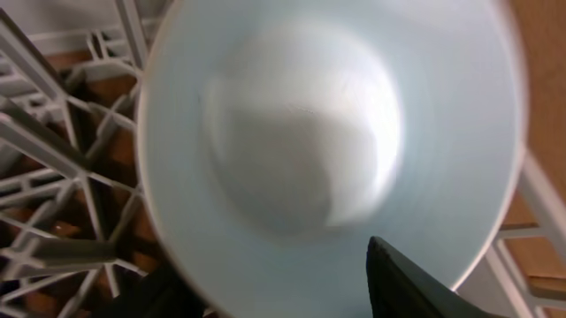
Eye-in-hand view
Query: For this image, is pixel (122, 126) less than 0.09 m away from the camera? Reply YES or NO.
Result: NO
Query: Estimate how far from the lens pixel (22, 182) is. I need it in meters.
Result: 0.160 m
Query: how far pixel (552, 134) from pixel (101, 61)
I need it in meters.
Result: 0.305 m
Query: Please compute the straight-line distance between pixel (368, 270) and pixel (28, 186). I need it in meters.
Result: 0.185 m
Query: distance camera pixel (368, 270)
I need it in meters.
Result: 0.093 m
Query: Can you measure pixel (122, 126) to pixel (22, 182) in meters?
Result: 0.060 m
Query: Please tell me the depth of pixel (552, 134) as seen from the camera. I need it in meters.
Result: 0.187 m
